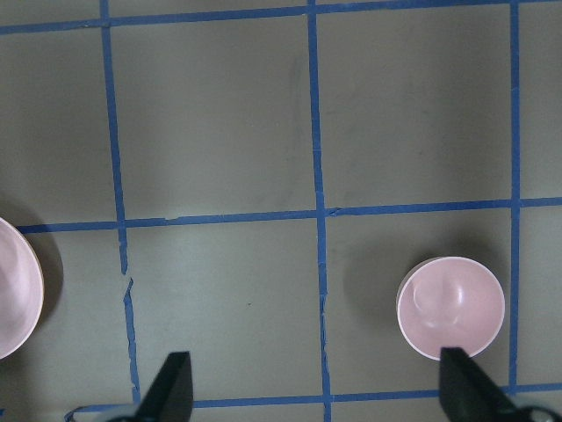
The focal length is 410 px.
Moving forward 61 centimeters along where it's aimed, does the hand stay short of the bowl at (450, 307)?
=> No.
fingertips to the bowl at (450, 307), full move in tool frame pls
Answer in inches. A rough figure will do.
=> right 7, down 4, forward 13
